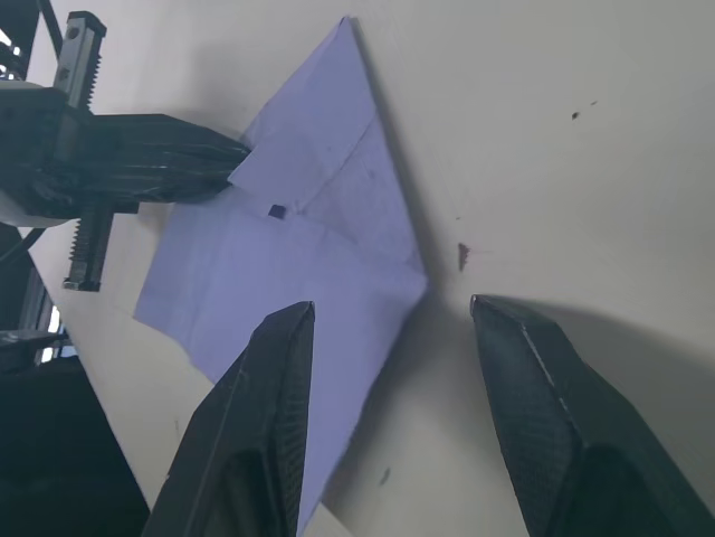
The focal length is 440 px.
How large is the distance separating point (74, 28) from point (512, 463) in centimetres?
21.9

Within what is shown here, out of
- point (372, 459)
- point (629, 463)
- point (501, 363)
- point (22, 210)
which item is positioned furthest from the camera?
point (22, 210)

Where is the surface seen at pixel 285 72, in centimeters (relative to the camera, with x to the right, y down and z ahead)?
(-2.7, -7.3, 16.5)

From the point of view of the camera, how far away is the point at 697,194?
77 mm

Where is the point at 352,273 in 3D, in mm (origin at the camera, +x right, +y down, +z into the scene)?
(-1, 2, 123)

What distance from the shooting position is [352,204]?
4.94 inches

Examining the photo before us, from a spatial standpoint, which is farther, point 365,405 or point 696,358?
point 365,405

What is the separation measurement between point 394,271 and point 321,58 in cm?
8.1

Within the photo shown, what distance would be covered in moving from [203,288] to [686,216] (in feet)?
0.556

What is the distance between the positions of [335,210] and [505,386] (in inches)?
2.86

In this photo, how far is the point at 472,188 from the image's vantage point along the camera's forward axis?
0.346 feet

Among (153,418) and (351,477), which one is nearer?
(351,477)

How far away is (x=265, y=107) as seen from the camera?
17.2 cm

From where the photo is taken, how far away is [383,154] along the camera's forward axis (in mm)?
121

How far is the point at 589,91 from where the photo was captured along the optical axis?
0.089 metres

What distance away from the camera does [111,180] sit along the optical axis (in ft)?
0.572

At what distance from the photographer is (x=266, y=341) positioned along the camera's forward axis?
7.5cm

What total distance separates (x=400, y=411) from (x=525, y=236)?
0.052m

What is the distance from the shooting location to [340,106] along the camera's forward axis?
0.136 m

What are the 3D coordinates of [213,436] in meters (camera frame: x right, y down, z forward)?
(-0.020, 0.024, 0.061)

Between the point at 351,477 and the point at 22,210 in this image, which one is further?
the point at 22,210

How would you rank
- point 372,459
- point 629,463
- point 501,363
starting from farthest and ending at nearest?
point 372,459 → point 501,363 → point 629,463

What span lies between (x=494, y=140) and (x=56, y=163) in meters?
0.167
